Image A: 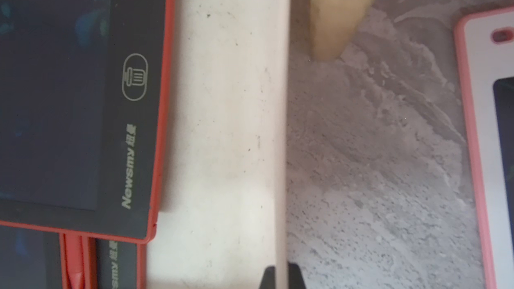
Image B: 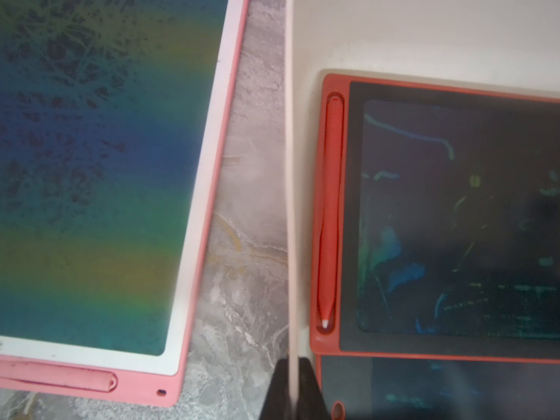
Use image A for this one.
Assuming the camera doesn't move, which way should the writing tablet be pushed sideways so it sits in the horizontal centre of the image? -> right
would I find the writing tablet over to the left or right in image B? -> right
